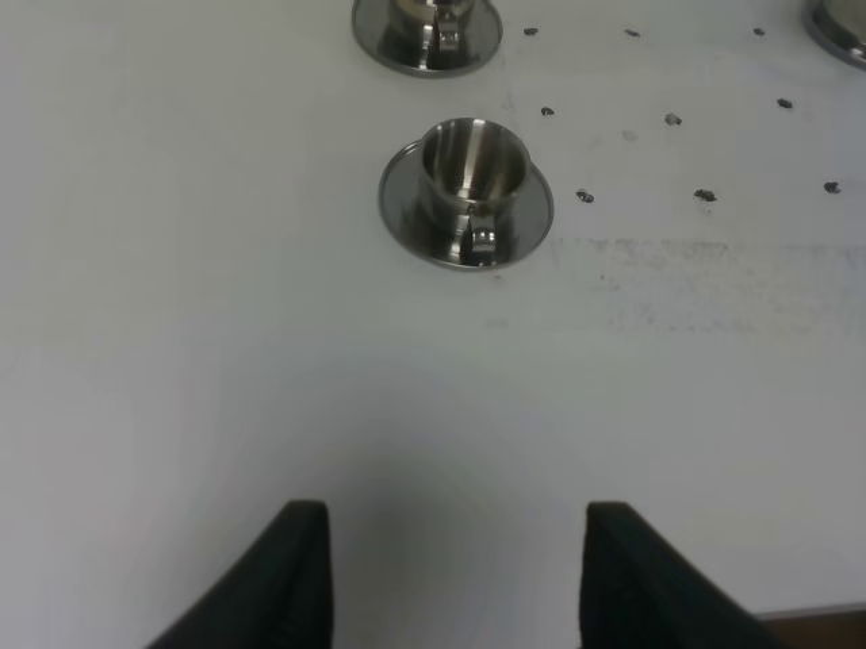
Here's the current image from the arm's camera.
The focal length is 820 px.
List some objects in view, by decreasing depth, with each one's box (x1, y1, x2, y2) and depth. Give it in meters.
metal saucer: [352, 0, 503, 78]; 0.506 m
metal cup: [418, 119, 532, 265]; 0.435 m
metal saucer: [379, 141, 553, 270]; 0.432 m

